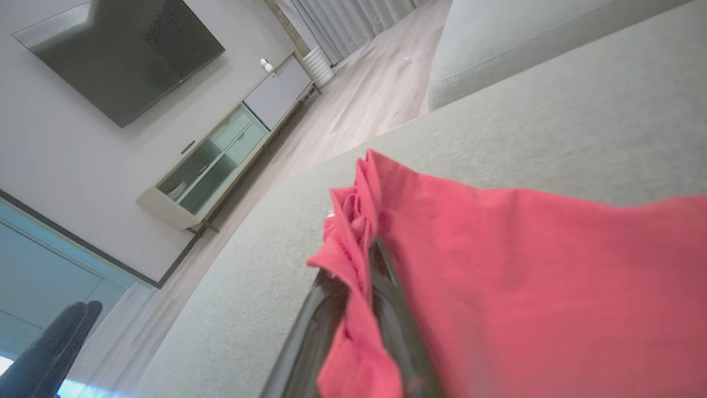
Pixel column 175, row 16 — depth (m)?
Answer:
about 2.162 m
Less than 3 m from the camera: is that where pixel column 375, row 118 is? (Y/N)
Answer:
Y
